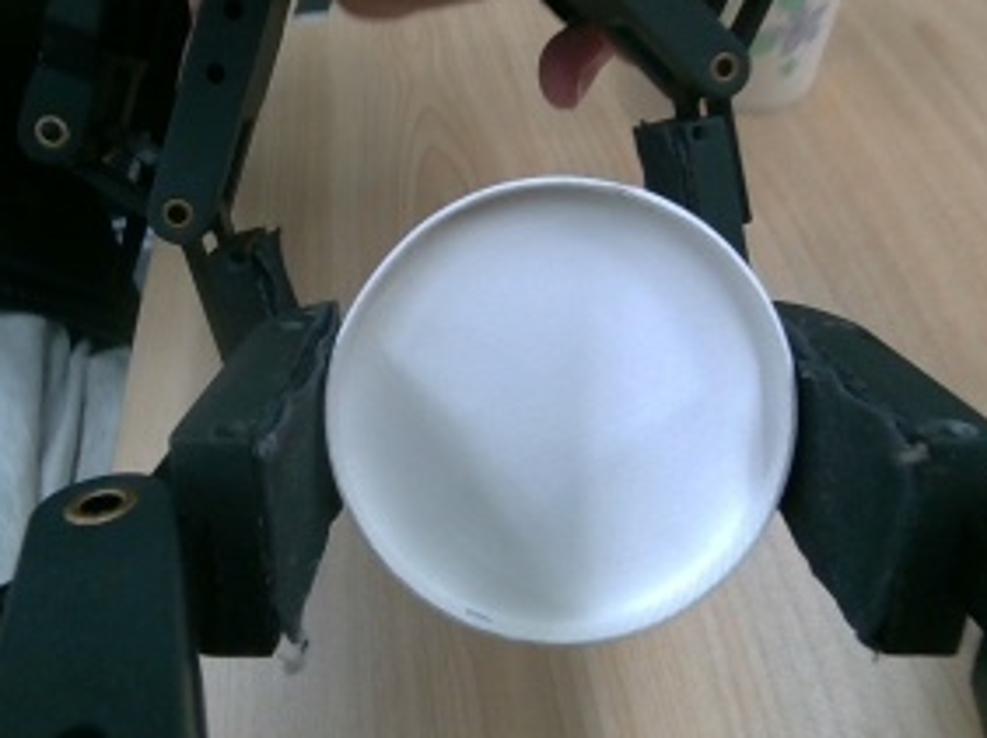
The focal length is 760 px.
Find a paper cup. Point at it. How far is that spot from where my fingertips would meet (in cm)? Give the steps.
Where the fingertips would meet: at (548, 361), depth ≈ 11.2 cm
Paper cup: at (558, 393), depth ≈ 8.8 cm
Forward = object depth - fingertip depth = 8.8 - 11.2 = -2.4 cm
Right of the fingertips ≈ -0.1 cm
Down from the fingertips ≈ 0.2 cm
Distance = √(forward² + right² + down²) = √((-2.4)² + (-0.1)² + 0.2²) = 2.4 cm
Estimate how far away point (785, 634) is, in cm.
19.3
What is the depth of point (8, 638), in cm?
5.3
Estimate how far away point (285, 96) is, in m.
0.379
